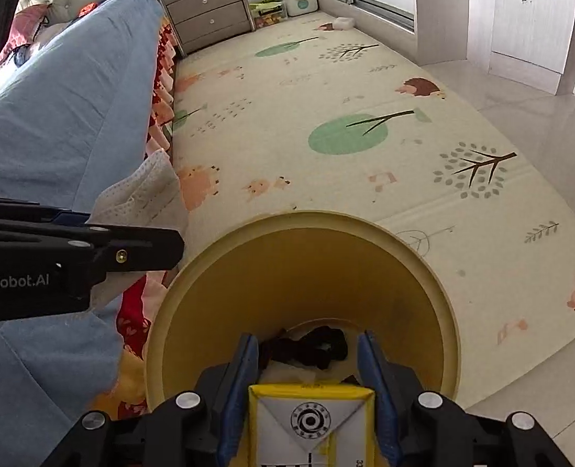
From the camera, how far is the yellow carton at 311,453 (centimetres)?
The depth is 7 centimetres.
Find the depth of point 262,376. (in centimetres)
45 centimetres.
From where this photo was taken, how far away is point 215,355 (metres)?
Its depth is about 0.38 metres.
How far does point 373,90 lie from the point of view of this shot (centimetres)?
Roughly 90 centimetres from the viewpoint.
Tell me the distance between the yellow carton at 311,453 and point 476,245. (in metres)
0.59 metres or so.
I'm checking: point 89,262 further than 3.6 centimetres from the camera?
Yep.
